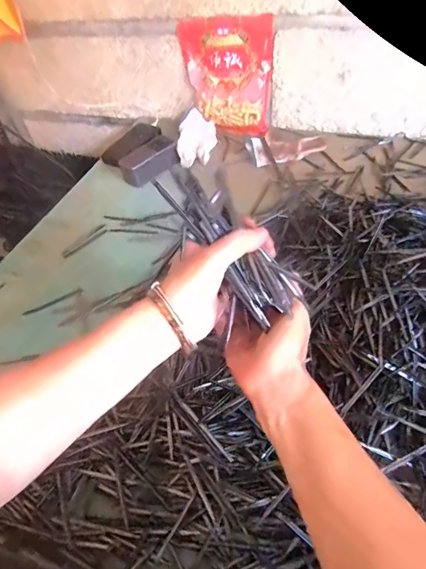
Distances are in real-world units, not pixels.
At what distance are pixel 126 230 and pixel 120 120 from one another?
20.42 inches

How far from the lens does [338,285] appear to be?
1.692 ft

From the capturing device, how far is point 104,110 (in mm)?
1022

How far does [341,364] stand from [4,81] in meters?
1.20

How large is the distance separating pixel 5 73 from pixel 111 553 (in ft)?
3.91

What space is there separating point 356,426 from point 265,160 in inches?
22.50

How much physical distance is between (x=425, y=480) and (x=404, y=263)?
26.0 cm

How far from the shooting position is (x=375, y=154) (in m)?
0.76

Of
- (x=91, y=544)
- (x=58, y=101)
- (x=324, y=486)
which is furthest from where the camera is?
(x=58, y=101)

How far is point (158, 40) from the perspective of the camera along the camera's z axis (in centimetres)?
84.1

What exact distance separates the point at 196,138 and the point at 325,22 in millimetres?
340

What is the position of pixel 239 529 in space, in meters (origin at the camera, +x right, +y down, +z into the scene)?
(0.026, 0.243, 0.359)

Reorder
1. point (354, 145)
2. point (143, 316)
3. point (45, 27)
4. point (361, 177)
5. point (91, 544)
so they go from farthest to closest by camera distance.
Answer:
point (45, 27)
point (354, 145)
point (361, 177)
point (91, 544)
point (143, 316)

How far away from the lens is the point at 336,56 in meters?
0.75

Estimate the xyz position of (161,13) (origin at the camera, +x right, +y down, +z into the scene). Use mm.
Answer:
(-111, -581, 777)

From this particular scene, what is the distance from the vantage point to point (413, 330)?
1.415ft

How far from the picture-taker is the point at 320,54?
751mm

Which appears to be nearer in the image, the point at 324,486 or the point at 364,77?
the point at 324,486

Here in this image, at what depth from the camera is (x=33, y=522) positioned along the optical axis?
14.43 inches

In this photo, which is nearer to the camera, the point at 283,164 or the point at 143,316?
the point at 143,316

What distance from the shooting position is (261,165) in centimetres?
77.5

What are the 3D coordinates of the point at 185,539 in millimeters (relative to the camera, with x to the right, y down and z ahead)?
(-28, 256, 364)
